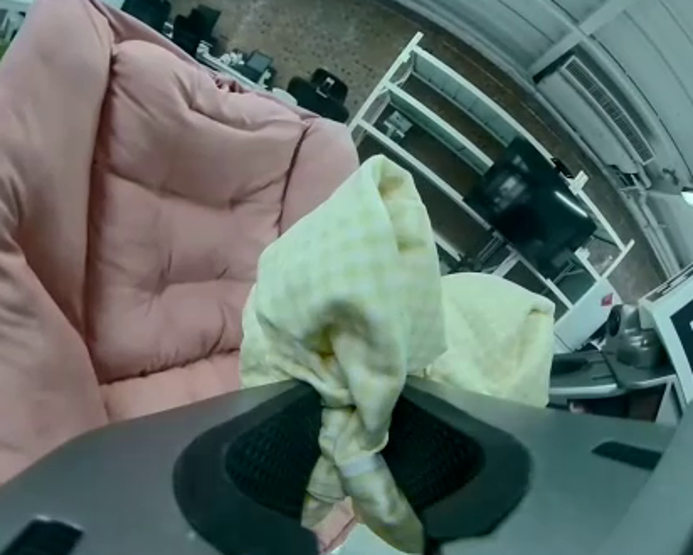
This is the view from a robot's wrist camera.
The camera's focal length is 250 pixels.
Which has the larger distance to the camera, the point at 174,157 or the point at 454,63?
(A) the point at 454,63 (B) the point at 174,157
A
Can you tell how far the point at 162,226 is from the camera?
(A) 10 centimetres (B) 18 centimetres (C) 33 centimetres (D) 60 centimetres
C
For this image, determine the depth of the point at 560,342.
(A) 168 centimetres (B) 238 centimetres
B
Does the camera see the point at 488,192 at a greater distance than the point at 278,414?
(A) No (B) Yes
B
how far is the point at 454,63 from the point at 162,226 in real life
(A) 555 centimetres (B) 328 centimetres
B
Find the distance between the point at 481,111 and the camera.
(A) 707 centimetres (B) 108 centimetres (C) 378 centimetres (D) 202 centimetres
D
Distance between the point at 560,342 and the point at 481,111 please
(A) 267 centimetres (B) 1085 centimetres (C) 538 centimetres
A
